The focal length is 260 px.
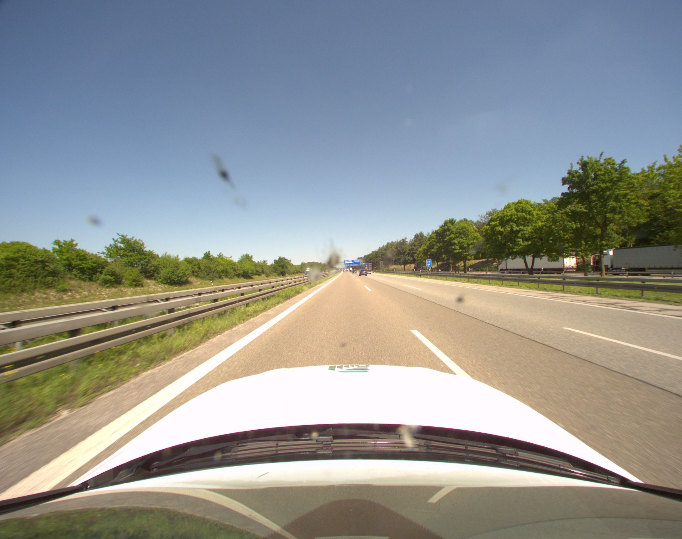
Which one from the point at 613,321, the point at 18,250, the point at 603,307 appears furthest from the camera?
the point at 18,250

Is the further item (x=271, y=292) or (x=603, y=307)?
(x=271, y=292)

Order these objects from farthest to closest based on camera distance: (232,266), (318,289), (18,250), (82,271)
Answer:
(232,266), (82,271), (18,250), (318,289)

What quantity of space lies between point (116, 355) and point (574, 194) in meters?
36.5

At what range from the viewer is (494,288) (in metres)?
18.2

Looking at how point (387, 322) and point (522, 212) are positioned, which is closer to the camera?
point (387, 322)

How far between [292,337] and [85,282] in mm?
39606

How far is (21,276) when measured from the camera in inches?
977

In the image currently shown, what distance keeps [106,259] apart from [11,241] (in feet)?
27.9

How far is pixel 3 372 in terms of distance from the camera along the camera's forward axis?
2717mm

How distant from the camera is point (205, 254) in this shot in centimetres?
6119

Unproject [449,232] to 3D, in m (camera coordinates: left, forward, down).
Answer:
(-20.20, 49.52, -6.80)

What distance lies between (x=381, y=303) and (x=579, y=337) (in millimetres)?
6795

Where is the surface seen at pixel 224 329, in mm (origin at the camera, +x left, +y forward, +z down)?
(3130, 6571, 1556)

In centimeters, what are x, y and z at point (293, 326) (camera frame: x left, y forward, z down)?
(139, 683, 155)

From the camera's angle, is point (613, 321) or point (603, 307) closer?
point (613, 321)

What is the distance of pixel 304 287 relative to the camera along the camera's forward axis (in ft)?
63.3

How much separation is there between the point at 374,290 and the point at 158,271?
42159mm

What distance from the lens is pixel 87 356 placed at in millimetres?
3752

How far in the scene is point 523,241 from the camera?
32.0 m

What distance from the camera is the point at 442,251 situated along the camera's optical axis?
57.0m

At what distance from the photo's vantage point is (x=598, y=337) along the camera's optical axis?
205 inches

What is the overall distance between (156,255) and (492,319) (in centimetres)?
5294
